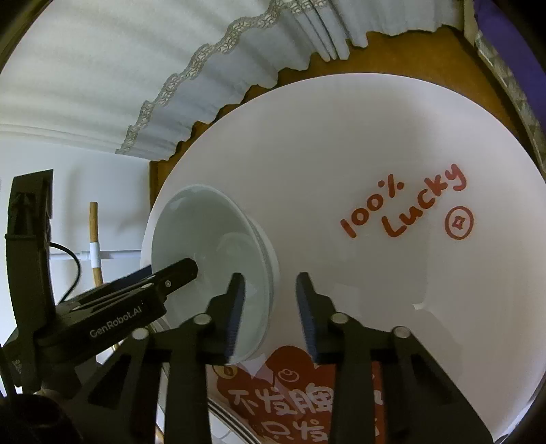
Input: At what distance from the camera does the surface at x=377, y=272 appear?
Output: 0.116 metres
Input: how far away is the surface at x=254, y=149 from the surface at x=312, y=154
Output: 0.052 metres
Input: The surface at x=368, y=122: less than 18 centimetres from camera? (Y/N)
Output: Y
